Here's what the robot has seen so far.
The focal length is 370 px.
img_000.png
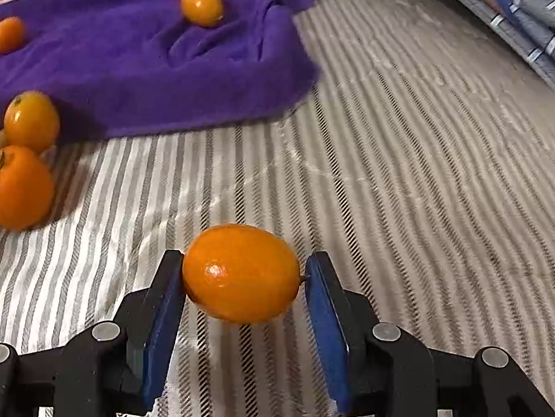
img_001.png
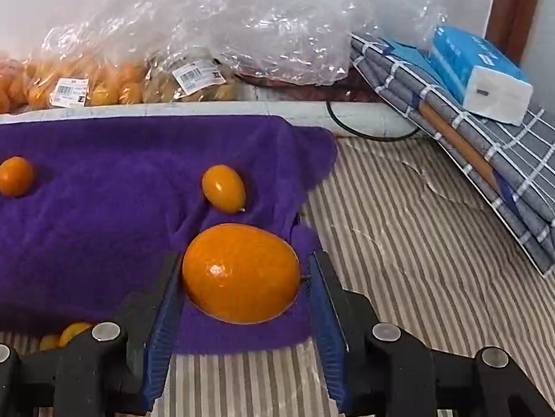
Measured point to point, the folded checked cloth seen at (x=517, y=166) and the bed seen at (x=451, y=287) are 0.120 metres apart.
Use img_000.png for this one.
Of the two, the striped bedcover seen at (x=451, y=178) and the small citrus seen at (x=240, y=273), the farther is the striped bedcover.
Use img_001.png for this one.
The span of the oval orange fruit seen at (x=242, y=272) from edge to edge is 0.036 metres.
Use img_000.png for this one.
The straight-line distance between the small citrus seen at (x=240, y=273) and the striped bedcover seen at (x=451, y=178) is 0.129 metres.
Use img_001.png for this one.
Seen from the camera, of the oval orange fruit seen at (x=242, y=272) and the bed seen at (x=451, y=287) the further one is the bed.
